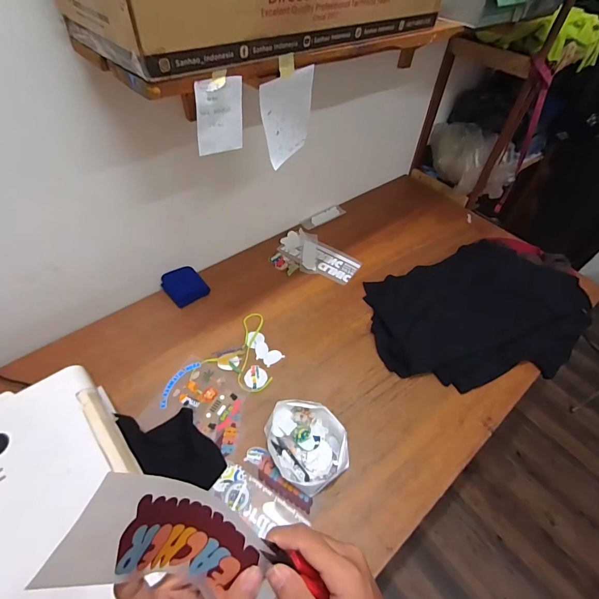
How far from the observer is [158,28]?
413mm

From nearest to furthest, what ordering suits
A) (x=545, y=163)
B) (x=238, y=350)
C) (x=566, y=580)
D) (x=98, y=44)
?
(x=98, y=44), (x=238, y=350), (x=566, y=580), (x=545, y=163)

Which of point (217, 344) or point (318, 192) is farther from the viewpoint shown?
point (318, 192)

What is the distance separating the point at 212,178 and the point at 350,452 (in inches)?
33.01

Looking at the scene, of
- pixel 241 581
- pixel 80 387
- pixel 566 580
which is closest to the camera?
pixel 241 581

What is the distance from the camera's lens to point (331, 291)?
1.127m

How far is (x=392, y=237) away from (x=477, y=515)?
120.8cm

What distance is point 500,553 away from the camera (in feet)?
4.545

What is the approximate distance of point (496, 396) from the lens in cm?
93.0

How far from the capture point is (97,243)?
36.80 inches

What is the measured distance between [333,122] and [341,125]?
47 mm

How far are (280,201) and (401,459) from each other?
2.881 ft

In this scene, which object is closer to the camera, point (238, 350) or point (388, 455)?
point (388, 455)

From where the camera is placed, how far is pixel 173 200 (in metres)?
0.998

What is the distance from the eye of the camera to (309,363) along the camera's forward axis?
3.140 feet

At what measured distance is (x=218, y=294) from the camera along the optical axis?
108.1cm

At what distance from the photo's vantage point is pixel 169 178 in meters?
0.962

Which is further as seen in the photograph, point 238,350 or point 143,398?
point 238,350

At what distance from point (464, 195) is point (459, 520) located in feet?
4.454

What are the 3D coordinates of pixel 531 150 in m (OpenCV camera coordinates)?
(1.214, -0.781, 1.824)

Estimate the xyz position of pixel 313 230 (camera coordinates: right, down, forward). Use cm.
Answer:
(5.2, -26.3, 132.7)

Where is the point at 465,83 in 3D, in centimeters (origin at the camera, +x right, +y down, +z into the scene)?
(69.4, -90.4, 145.5)

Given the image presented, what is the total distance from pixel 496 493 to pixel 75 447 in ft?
5.388
